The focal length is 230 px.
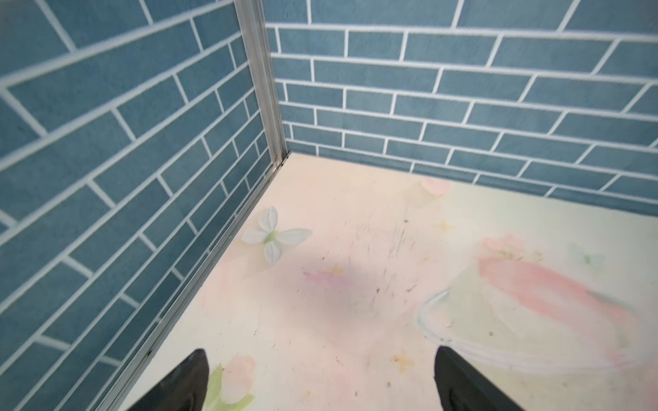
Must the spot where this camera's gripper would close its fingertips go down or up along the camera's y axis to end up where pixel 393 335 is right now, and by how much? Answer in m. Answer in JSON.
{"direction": "down", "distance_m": 0.078}

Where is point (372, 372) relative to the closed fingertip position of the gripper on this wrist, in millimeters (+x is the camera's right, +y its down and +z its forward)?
(60, 107, 169)

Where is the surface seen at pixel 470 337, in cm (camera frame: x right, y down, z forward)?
(18.4, 12.9, 28.2)

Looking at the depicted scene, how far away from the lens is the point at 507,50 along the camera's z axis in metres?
0.319

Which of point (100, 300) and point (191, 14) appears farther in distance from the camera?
point (191, 14)

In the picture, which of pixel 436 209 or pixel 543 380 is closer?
pixel 543 380

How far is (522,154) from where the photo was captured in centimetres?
40.1

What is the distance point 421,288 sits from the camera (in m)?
0.320

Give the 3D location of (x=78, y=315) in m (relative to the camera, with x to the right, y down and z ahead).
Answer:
(-0.270, 0.094, 0.256)

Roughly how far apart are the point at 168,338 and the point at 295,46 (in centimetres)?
47.4

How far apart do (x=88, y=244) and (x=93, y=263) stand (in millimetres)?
24

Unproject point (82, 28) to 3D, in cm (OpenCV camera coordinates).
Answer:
(-21.7, -16.8, 21.1)

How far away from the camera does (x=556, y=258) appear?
1.106ft

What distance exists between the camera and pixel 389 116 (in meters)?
0.436

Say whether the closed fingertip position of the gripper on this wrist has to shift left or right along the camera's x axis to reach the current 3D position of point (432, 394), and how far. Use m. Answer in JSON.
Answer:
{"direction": "right", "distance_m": 0.123}

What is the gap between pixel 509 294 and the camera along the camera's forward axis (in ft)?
1.018

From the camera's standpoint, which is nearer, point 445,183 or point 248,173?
point 445,183

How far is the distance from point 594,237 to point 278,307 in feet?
1.609

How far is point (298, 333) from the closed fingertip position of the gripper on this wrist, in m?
0.215

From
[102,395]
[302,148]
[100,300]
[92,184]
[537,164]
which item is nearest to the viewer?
[92,184]

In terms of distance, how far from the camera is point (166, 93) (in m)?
0.295

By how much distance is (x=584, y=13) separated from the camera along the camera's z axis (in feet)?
0.905

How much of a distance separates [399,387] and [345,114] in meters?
0.431

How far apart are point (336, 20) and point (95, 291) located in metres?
0.480

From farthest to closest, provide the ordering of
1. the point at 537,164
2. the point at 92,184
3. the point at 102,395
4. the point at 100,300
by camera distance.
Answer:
the point at 537,164, the point at 102,395, the point at 100,300, the point at 92,184

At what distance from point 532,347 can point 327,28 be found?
50.6 centimetres

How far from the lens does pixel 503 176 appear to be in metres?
0.440
